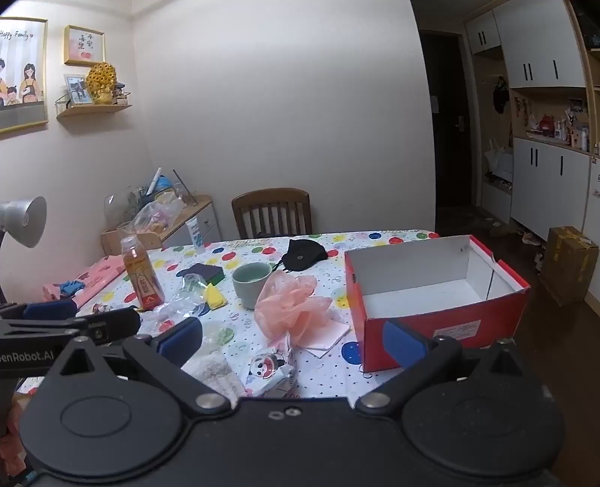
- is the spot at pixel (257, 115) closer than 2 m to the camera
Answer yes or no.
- yes
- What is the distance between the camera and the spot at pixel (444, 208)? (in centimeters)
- About 287.3 cm.
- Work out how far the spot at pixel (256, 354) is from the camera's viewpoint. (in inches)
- Estimated at 17.2 in.
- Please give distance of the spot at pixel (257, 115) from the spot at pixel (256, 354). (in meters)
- approx 1.275 m
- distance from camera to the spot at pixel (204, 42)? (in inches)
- About 45.3 in from the camera.
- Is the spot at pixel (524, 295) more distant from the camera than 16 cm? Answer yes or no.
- yes
